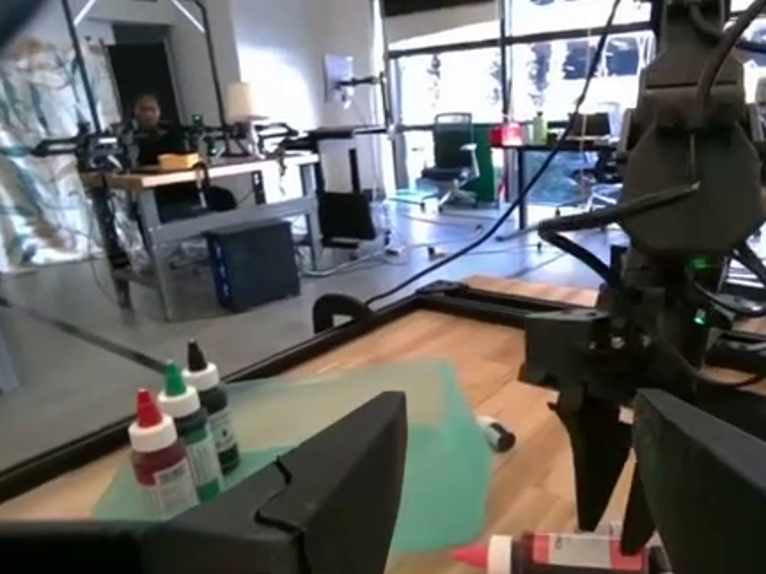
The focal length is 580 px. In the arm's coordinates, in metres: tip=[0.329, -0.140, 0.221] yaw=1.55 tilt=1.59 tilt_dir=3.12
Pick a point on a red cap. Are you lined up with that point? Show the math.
Red cap: at (146, 404)
Going straight down, the gripper lands: below the image
Gap right in the image ≈ -0.226 m
Gap up in the image ≈ 0.244 m
Image right, in the arm's axes = (cos(yaw), sin(yaw)) = (cos(1.55), sin(1.55)) = (0.021, 1.000)
Image up, in the arm's axes = (-sin(yaw), cos(yaw)) = (-1.000, 0.021)
Move = gap right · image right + gap up · image up = -0.226 · (0.021, 1.000) + 0.244 · (-1.000, 0.021) = (-0.249, -0.221) m
New position = tip + move = (0.329, -0.140) + (-0.249, -0.221) = (0.080, -0.361) m
Distance to move = √((-0.249)² + (-0.221)²) = 0.333 m
Lined up (within 0.02 m)? 0.333 ≥ 0.02, so no
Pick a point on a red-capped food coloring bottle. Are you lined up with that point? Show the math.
Red-capped food coloring bottle: at (162, 472)
Going straight down, the gripper lands: below the image
Gap right in the image ≈ -0.217 m
Gap up in the image ≈ 0.233 m
Image right, in the arm's axes = (cos(yaw), sin(yaw)) = (cos(1.55), sin(1.55)) = (0.021, 1.000)
Image up, in the arm's axes = (-sin(yaw), cos(yaw)) = (-1.000, 0.021)
Move = gap right · image right + gap up · image up = -0.217 · (0.021, 1.000) + 0.233 · (-1.000, 0.021) = (-0.238, -0.212) m
New position = tip + move = (0.329, -0.140) + (-0.238, -0.212) = (0.091, -0.352) m
Distance to move = √((-0.238)² + (-0.212)²) = 0.319 m
Lined up (within 0.02 m)? 0.319 ≥ 0.02, so no
